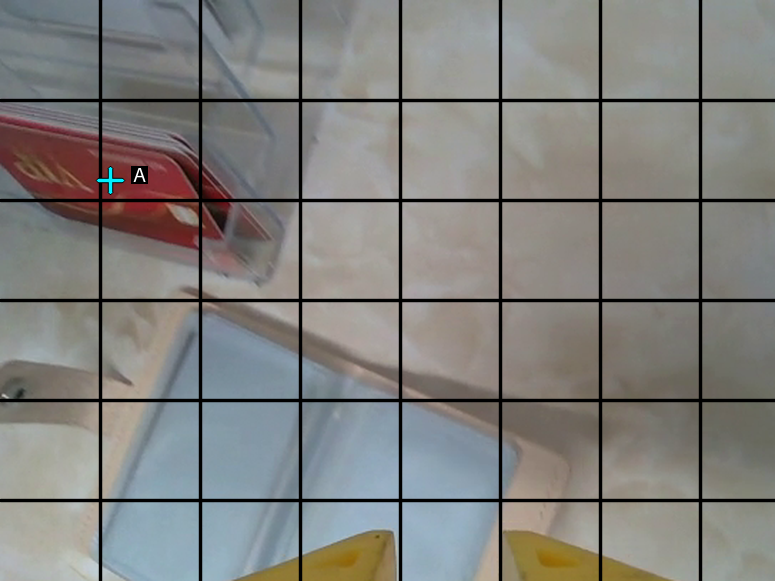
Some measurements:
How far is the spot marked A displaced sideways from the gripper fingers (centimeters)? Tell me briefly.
Should be 10.9 centimeters left.
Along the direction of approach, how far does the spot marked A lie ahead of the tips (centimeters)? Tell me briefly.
Still 11.7 centimeters.
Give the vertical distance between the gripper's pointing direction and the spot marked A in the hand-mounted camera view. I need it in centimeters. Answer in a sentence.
You need 4.2 centimeters up.
